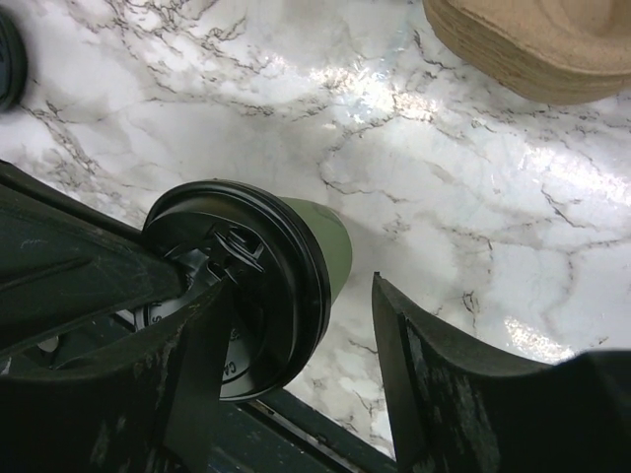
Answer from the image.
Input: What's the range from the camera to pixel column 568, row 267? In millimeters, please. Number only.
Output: 209
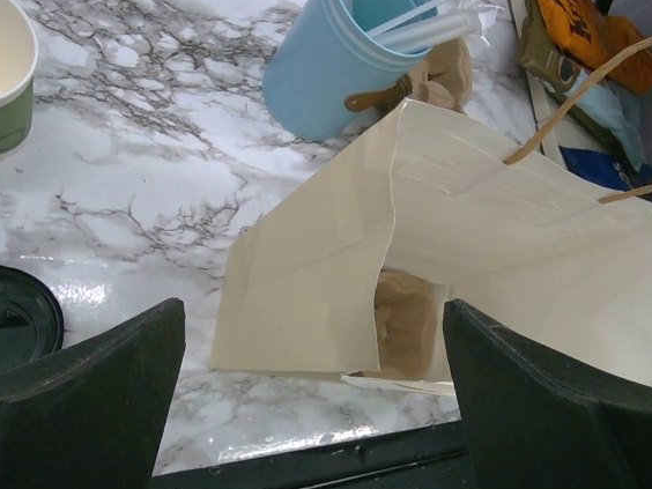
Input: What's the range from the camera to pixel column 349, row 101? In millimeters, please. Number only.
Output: 415
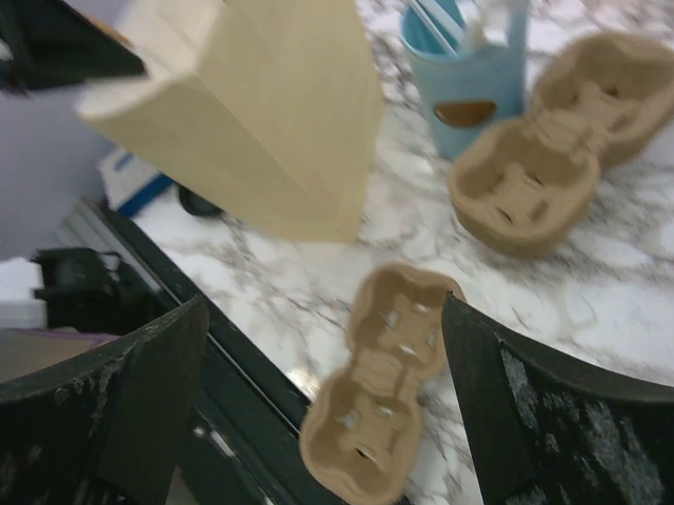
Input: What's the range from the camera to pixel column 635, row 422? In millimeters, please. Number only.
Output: 52
